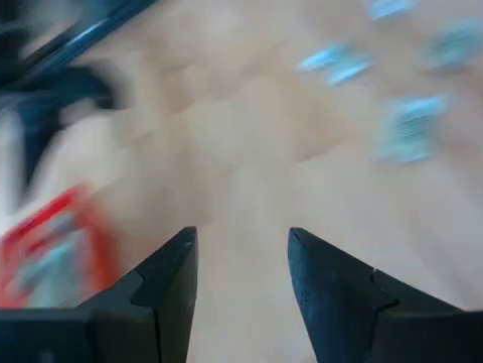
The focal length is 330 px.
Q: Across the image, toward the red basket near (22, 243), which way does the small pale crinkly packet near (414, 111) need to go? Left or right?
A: Left.
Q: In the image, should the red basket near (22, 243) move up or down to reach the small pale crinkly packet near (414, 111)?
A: Up.
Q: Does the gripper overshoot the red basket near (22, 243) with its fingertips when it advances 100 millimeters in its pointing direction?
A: No.
